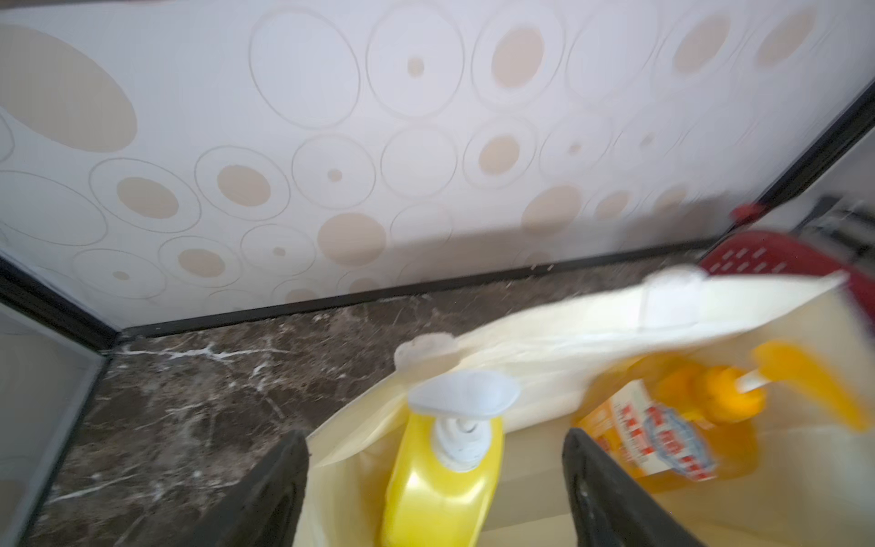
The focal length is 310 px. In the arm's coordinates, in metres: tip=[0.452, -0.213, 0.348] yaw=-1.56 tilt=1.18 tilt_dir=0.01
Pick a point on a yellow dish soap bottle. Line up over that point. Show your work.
Yellow dish soap bottle: at (448, 462)
Spot straight below the gripper: (433, 498)
Offset right in the image ≈ 0.009 m
Offset up in the image ≈ 0.016 m
Image right, in the arm's axes = (cos(yaw), sin(yaw)) = (cos(-1.56), sin(-1.56)) = (0.011, -1.000)
Image up, in the arm's axes = (-sin(yaw), cos(yaw)) = (1.000, 0.011)
Move = offset right × image right + offset up × image up = 0.009 × (0.011, -1.000) + 0.016 × (1.000, 0.011) = (0.016, -0.009) m
Goal = tip + move = (0.452, -0.213) + (0.016, -0.009) = (0.468, -0.222) m
Length of the move = √(0.016² + (-0.009)²) = 0.018 m
Lined up before moving (within 0.02 m)? 0.018 < 0.02, so yes
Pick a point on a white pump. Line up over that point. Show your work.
White pump: at (466, 397)
Spot straight below the gripper: (433, 498)
Offset right in the image ≈ 0.016 m
Offset up in the image ≈ 0.030 m
Image right, in the arm's axes = (cos(yaw), sin(yaw)) = (cos(-1.56), sin(-1.56)) = (0.011, -1.000)
Image up, in the arm's axes = (-sin(yaw), cos(yaw)) = (1.000, 0.011)
Move = offset right × image right + offset up × image up = 0.016 × (0.011, -1.000) + 0.030 × (1.000, 0.011) = (0.030, -0.016) m
Goal = tip + move = (0.452, -0.213) + (0.030, -0.016) = (0.482, -0.229) m
Length of the move = √(0.030² + (-0.016)²) = 0.034 m
Lined up before moving (within 0.02 m)? 0.034 ≥ 0.02, so no
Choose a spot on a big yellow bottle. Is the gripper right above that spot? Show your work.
Big yellow bottle: at (666, 413)
Spot straight below the gripper: (433, 498)
Offset right in the image ≈ 0.185 m
Offset up in the image ≈ 0.056 m
Image right, in the arm's axes = (cos(yaw), sin(yaw)) = (cos(-1.56), sin(-1.56)) = (0.011, -1.000)
Image up, in the arm's axes = (-sin(yaw), cos(yaw)) = (1.000, 0.011)
Move = offset right × image right + offset up × image up = 0.185 × (0.011, -1.000) + 0.056 × (1.000, 0.011) = (0.058, -0.184) m
Goal = tip + move = (0.452, -0.213) + (0.058, -0.184) = (0.510, -0.397) m
Length of the move = √(0.058² + (-0.184)²) = 0.193 m
Lined up (within 0.02 m)? 0.193 ≥ 0.02, so no
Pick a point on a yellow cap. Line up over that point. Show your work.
Yellow cap: at (727, 405)
Spot straight below the gripper: (433, 498)
Offset right in the image ≈ 0.207 m
Offset up in the image ≈ 0.051 m
Image right, in the arm's axes = (cos(yaw), sin(yaw)) = (cos(-1.56), sin(-1.56)) = (0.011, -1.000)
Image up, in the arm's axes = (-sin(yaw), cos(yaw)) = (1.000, 0.011)
Move = offset right × image right + offset up × image up = 0.207 × (0.011, -1.000) + 0.051 × (1.000, 0.011) = (0.053, -0.206) m
Goal = tip + move = (0.452, -0.213) + (0.053, -0.206) = (0.505, -0.419) m
Length of the move = √(0.053² + (-0.206)²) = 0.213 m
Lined up before moving (within 0.02 m)? 0.213 ≥ 0.02, so no
